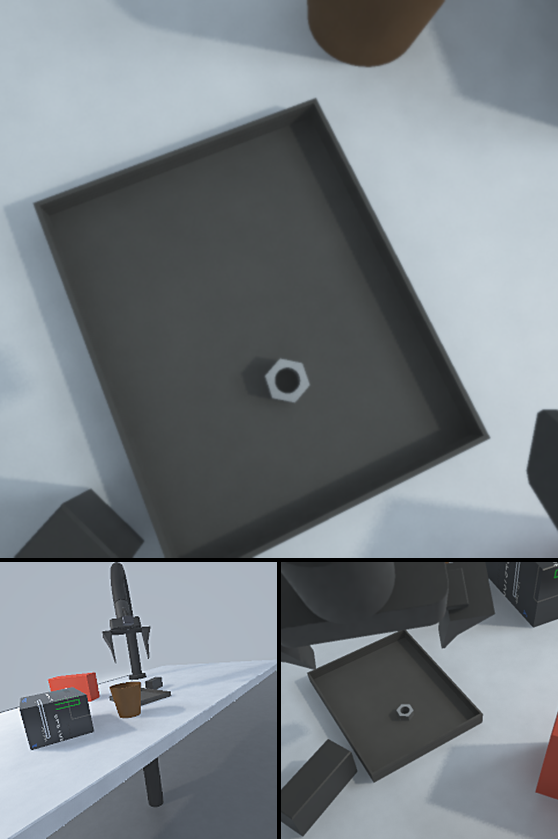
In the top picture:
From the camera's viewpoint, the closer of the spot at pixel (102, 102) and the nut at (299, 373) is the nut at (299, 373).
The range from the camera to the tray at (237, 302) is 23.4cm.
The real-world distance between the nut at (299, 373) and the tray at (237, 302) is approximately 4.1cm.
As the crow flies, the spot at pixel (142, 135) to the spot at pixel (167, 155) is 2.7cm.
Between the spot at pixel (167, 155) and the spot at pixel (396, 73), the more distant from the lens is the spot at pixel (396, 73).
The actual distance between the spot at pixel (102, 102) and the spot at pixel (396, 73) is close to 14.5cm.
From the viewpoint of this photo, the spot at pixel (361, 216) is 24.7cm away.
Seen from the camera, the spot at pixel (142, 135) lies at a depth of 25.3cm.
